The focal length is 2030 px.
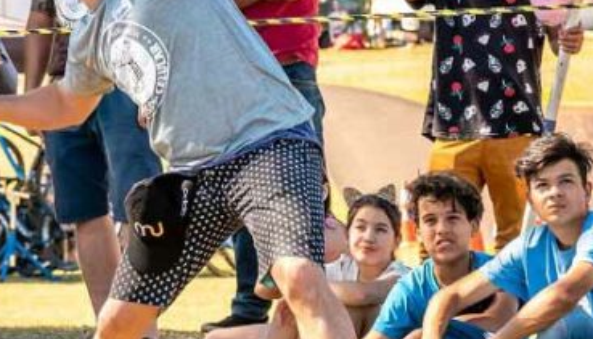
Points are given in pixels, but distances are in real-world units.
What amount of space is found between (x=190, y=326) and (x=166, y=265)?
528 centimetres

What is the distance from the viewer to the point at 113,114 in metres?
7.88

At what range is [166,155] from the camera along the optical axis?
19.0 feet

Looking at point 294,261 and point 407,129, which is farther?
point 407,129

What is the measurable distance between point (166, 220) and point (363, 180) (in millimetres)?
13333

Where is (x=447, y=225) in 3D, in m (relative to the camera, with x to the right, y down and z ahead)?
(0.51, 0.19, 6.84)

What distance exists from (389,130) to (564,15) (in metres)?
14.2

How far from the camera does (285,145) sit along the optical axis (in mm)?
5653

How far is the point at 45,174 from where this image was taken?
16.6 meters

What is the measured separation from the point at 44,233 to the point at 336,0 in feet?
146

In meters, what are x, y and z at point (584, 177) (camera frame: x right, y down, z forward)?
(0.94, 0.03, 6.62)

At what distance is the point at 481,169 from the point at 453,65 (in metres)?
0.44

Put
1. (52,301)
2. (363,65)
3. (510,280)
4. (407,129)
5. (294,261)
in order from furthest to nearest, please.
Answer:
(363,65) > (407,129) > (52,301) > (510,280) > (294,261)

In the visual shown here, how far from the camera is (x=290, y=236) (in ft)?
18.2

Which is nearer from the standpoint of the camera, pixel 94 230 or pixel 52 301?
pixel 94 230

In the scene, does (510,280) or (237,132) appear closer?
(237,132)

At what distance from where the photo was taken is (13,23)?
823 inches

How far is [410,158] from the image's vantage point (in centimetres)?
2057

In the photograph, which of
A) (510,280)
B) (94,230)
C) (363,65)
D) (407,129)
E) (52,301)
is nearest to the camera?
(510,280)

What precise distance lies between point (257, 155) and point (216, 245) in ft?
1.24

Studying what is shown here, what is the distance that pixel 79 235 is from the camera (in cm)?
823

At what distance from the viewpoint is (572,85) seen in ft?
112

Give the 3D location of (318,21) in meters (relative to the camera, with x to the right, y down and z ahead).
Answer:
(0.08, -0.51, 6.97)
